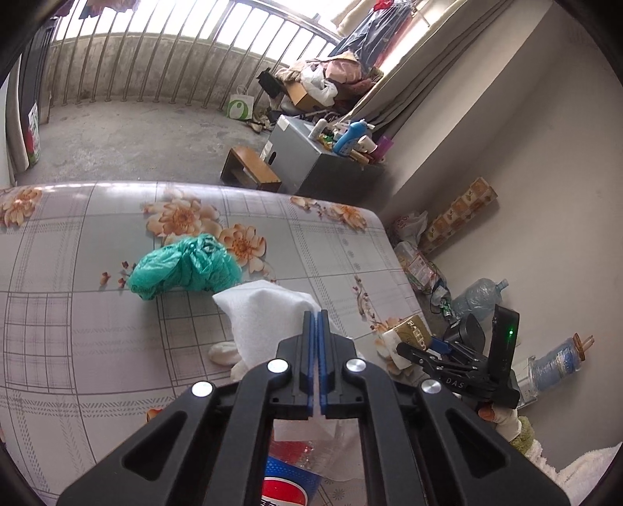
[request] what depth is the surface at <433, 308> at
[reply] 141.6 cm.
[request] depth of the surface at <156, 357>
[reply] 17.1 cm.
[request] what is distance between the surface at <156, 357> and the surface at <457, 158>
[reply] 173.9 cm.
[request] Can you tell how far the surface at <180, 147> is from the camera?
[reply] 113.4 cm.
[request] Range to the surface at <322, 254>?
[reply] 37.3 cm.
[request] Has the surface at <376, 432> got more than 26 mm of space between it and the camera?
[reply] Yes.
